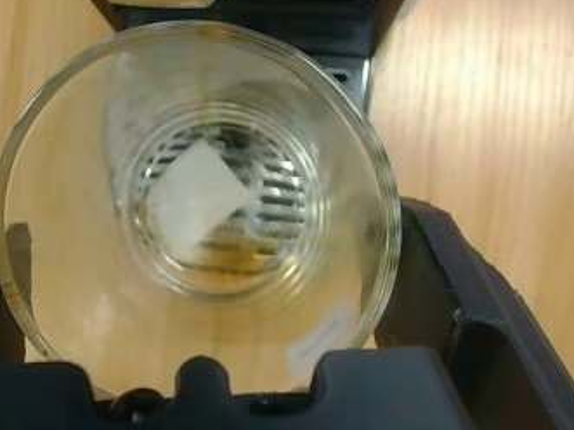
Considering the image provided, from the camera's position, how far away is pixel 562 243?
0.643 feet

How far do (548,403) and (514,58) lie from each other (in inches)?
6.18

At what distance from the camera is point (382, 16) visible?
0.146 meters

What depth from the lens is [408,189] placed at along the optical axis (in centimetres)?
19.7

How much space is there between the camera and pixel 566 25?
0.200 m

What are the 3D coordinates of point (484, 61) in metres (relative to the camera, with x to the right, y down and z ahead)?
(0.069, -0.054, 0.199)

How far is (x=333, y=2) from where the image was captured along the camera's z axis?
0.138 m

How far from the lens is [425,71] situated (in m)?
0.199

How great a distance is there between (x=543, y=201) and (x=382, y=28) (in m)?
0.089

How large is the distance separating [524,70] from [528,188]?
0.041 meters

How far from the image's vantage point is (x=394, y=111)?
0.650ft

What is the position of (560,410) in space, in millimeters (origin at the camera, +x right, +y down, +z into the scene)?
(35, 25, 71)

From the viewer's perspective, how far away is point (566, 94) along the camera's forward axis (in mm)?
199

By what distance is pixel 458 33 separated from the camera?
0.655 feet

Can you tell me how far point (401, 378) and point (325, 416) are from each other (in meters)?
0.010

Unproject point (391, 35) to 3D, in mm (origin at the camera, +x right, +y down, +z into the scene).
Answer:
(37, -65, 199)
